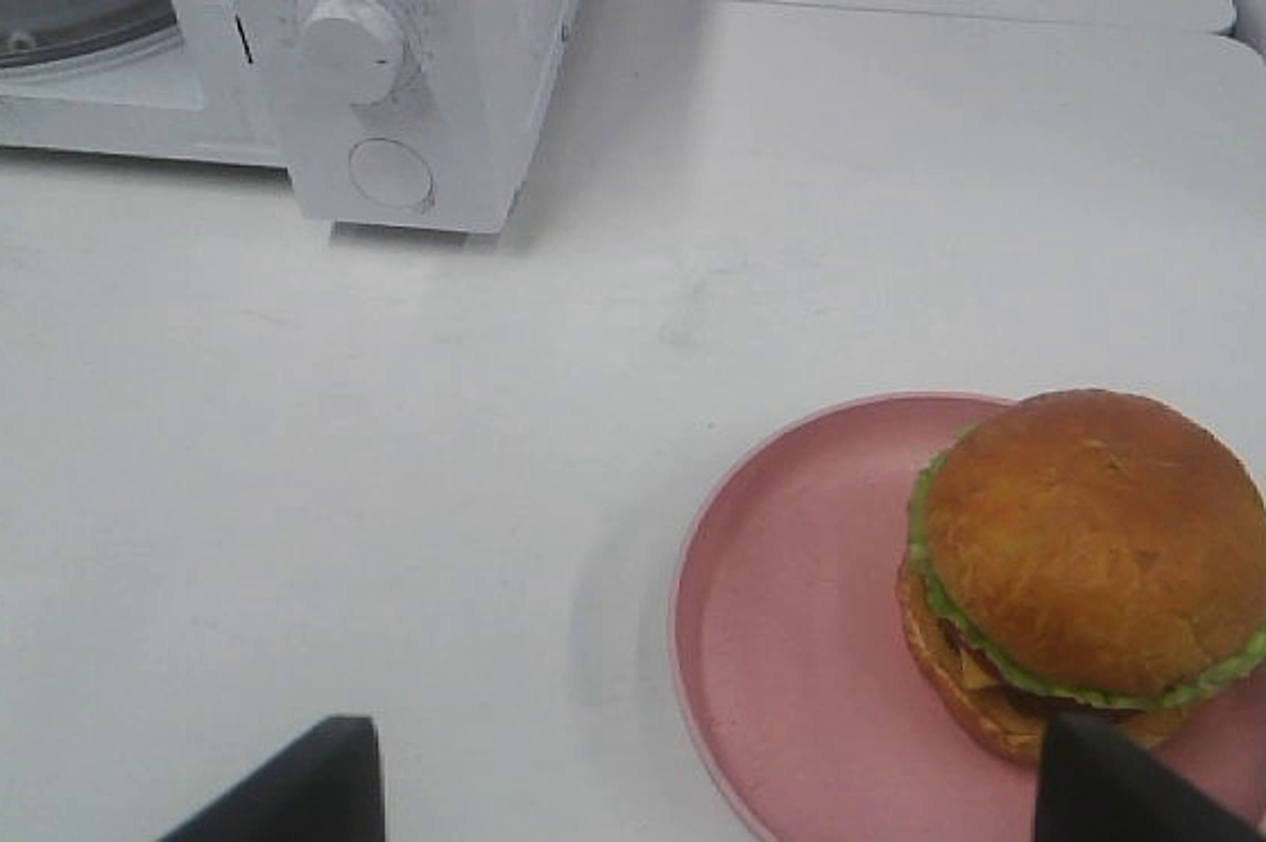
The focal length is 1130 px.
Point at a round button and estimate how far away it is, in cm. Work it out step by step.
Location: (390, 175)
Opposite edges: (352, 173), (431, 173)
Apparent size = 431 - 352 = 79 px
True size ~ 3.5 cm
Depth = focal length * true size / apparent size = 1130 * 3.5 / 79 = 50.1 cm
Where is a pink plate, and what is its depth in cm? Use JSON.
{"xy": [830, 745], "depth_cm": 37.9}
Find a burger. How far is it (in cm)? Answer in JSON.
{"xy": [1085, 571], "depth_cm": 32.2}
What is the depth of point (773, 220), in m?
0.552
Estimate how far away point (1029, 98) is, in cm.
62.2
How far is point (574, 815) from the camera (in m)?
0.368
